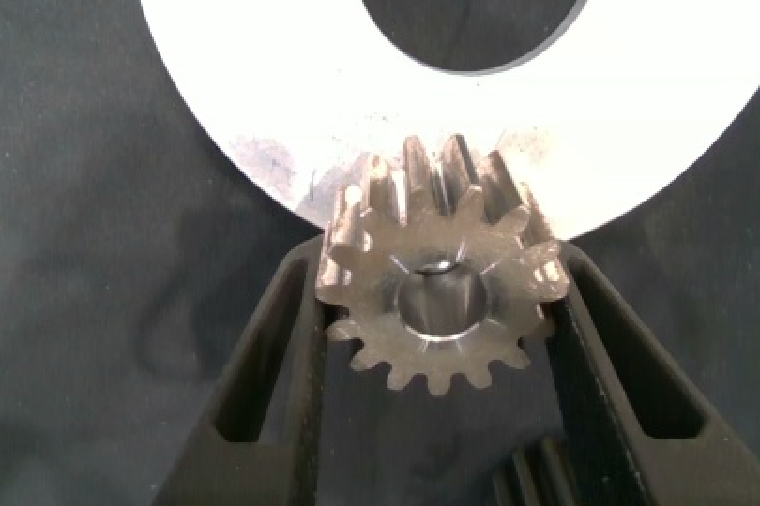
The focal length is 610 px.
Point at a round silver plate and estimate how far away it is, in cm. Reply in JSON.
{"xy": [235, 115], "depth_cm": 13.3}
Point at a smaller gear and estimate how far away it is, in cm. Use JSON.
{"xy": [436, 302], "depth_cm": 10.4}
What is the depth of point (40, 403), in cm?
17.8
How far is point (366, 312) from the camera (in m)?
0.100
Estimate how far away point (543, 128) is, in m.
0.132
